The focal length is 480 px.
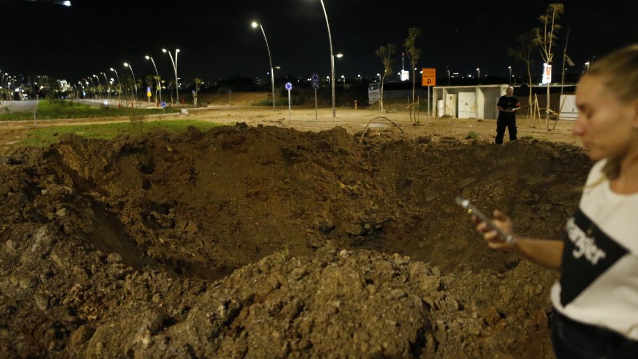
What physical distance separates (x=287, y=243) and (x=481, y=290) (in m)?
4.72

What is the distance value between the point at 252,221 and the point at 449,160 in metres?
4.55

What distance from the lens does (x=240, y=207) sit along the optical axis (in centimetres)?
974

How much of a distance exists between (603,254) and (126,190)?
10.1 meters

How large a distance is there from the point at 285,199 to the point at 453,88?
19179mm

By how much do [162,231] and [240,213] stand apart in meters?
1.65

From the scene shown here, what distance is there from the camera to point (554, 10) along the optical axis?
62.8 ft

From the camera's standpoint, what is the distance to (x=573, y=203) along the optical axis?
6.78 metres

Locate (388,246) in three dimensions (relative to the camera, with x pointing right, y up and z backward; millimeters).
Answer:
(1200, -1160, -8297)

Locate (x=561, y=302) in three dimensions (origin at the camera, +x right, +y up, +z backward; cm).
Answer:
(80, -41, -158)

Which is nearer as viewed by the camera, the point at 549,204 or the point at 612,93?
the point at 612,93

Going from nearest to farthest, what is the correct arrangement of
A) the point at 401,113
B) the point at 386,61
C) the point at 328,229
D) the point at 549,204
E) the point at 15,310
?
the point at 15,310 < the point at 549,204 < the point at 328,229 < the point at 401,113 < the point at 386,61

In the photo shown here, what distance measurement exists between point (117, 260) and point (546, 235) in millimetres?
5248

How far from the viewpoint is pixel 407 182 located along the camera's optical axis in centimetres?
1048

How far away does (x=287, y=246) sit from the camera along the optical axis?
8.33m

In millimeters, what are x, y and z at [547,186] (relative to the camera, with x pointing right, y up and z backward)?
(3849, -111, -8026)

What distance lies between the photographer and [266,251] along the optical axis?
8228 mm

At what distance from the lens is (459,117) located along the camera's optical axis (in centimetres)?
2601

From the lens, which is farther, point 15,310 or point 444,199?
point 444,199

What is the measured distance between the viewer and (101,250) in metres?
6.09

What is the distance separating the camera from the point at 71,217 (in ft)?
21.4

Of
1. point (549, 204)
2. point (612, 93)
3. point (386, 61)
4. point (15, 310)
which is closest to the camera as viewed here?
point (612, 93)

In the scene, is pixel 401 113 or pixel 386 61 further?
pixel 386 61
